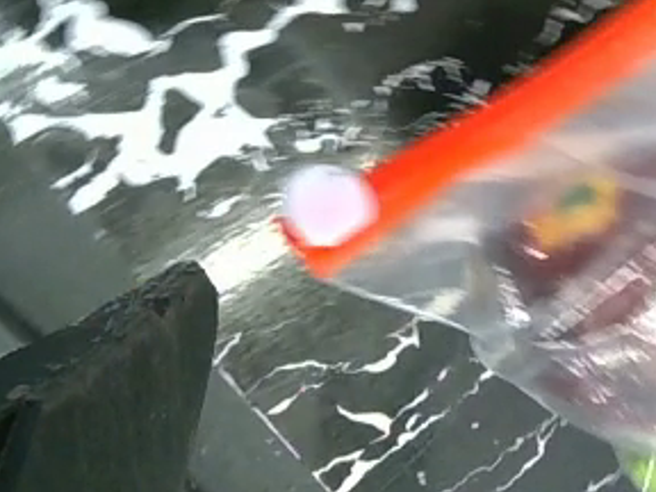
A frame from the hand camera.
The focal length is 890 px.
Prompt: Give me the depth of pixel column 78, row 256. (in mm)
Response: about 232 millimeters

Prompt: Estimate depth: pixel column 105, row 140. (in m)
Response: about 0.215 meters

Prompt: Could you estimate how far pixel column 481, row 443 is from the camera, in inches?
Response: about 12.2 inches

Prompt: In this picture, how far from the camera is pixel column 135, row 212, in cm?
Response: about 22.8 centimeters

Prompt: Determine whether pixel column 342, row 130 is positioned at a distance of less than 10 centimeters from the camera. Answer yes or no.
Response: no

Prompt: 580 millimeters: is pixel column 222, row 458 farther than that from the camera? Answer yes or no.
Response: no

